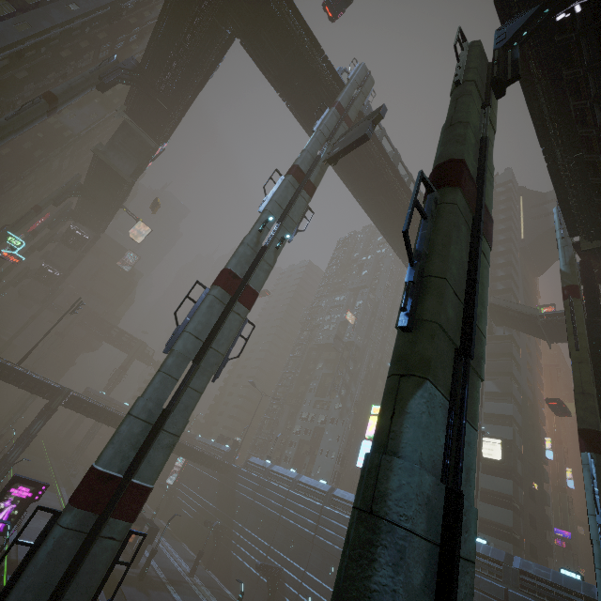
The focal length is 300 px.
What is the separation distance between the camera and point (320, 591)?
95.6 feet

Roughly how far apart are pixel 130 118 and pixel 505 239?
6317 centimetres

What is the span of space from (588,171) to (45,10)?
148 feet

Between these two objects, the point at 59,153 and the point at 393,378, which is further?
the point at 59,153

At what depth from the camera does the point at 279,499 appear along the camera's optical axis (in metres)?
38.8

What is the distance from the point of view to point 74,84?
26.7m

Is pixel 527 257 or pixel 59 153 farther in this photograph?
pixel 527 257

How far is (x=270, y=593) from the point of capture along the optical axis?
104ft

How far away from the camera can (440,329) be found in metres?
4.69

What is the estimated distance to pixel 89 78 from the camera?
27.7 meters

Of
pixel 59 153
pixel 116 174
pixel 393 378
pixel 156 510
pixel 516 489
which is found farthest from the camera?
pixel 59 153

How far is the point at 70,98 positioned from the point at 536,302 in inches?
3065

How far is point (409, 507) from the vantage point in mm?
3322

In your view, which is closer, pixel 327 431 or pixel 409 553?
pixel 409 553

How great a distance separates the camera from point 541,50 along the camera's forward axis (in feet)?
39.5

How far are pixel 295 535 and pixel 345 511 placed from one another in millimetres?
6993

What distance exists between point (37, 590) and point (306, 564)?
31.6m

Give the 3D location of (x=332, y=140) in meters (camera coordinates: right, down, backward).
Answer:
(2.38, -11.78, -22.11)

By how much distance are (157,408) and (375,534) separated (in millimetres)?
10266

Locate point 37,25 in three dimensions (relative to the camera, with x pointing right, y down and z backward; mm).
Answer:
(-24023, -25051, -27406)

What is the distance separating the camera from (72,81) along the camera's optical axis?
26.7m

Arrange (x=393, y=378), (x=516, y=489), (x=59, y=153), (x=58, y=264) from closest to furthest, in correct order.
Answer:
(x=393, y=378) < (x=516, y=489) < (x=59, y=153) < (x=58, y=264)

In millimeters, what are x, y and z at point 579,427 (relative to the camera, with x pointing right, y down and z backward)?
(13546, 6170, -14570)
